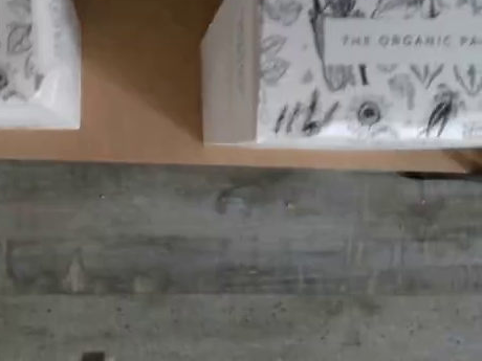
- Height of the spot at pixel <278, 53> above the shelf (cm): 19
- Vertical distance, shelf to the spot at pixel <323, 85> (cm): 19
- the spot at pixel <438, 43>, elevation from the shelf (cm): 19
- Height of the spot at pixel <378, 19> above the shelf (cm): 19
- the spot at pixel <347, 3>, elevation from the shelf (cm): 19
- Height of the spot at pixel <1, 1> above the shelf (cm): 19
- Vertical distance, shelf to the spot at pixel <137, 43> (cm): 0
